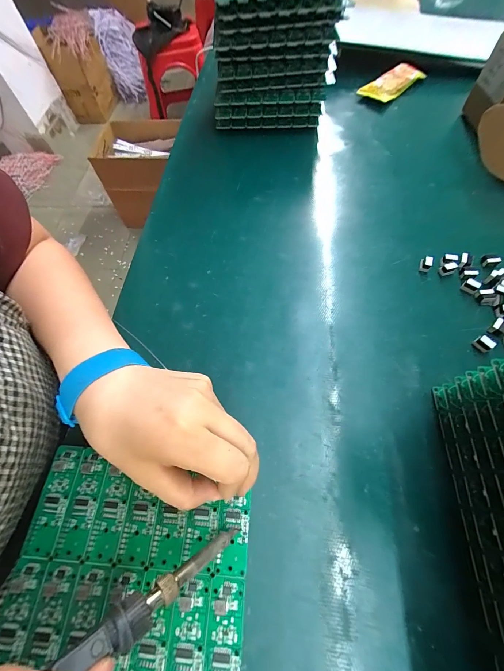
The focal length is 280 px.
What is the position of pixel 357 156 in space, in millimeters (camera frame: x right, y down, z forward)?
(143, -242, 377)

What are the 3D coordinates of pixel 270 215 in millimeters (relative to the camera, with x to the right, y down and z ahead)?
(22, -147, 340)

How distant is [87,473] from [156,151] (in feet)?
4.051

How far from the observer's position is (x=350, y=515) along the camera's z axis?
19.8 cm

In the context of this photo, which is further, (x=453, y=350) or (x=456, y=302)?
(x=456, y=302)

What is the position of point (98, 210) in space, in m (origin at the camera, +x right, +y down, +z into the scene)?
(-0.748, -0.611, 1.360)

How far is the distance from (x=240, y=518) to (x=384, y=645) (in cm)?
10.9

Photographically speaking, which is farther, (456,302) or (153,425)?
(456,302)

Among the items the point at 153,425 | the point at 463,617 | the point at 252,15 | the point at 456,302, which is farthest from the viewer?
the point at 252,15

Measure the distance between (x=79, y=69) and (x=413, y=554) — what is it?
6.859 feet

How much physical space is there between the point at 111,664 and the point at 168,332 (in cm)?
20.7

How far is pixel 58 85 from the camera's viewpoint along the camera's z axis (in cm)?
144.3

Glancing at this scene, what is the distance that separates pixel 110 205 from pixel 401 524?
157.9cm

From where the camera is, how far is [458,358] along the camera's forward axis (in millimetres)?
245

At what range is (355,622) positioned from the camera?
0.565 feet

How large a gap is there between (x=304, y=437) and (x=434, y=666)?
14.2 cm

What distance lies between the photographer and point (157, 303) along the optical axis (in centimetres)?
28.3

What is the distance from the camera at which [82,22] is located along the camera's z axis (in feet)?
4.219

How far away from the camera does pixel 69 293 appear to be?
0.236 meters

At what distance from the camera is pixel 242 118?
384 millimetres

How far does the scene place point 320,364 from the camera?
9.81 inches

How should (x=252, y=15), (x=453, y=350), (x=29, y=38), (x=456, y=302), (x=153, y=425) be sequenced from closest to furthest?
(x=153, y=425) < (x=453, y=350) < (x=456, y=302) < (x=252, y=15) < (x=29, y=38)

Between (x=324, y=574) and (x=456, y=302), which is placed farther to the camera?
(x=456, y=302)
